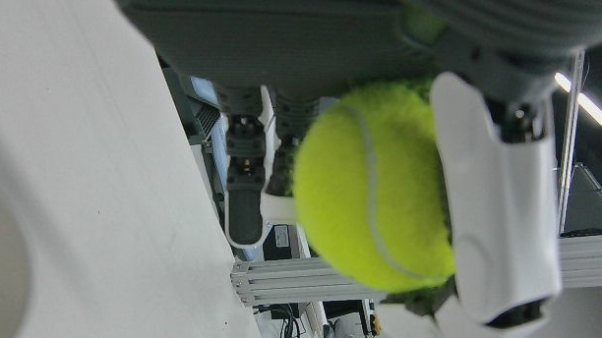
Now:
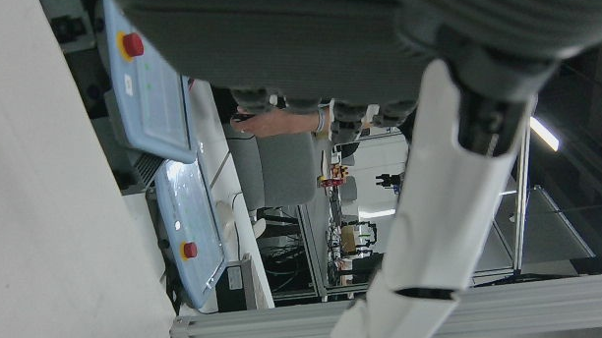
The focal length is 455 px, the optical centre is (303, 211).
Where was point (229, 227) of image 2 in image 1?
hidden
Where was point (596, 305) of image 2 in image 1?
out of view
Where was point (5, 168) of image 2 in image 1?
[96, 102]
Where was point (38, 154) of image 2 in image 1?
[122, 93]
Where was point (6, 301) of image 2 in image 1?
[100, 225]
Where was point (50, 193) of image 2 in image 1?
[132, 130]
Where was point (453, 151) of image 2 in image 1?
moved
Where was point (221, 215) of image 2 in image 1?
hidden
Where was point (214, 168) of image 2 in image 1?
hidden
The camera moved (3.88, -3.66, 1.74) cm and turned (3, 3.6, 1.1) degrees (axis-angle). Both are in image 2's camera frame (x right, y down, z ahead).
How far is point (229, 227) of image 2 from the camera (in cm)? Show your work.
In image 1: hidden, so can't triangulate
Depth by eye ≈ 108.4 cm
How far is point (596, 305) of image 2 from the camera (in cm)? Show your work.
In image 1: out of view, so can't triangulate
Depth by eye ≈ 53.9 cm
